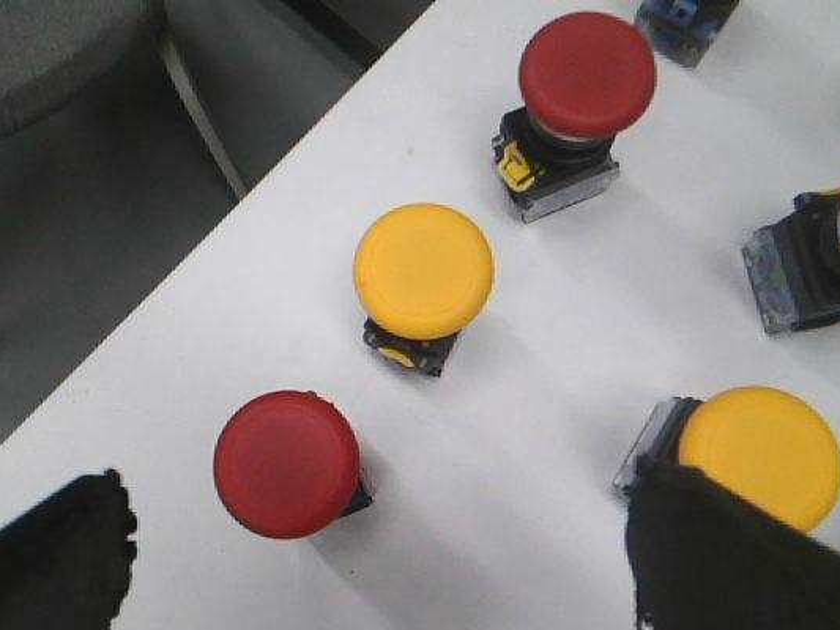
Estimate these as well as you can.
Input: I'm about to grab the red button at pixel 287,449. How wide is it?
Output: 37mm
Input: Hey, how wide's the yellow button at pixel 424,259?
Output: 37mm
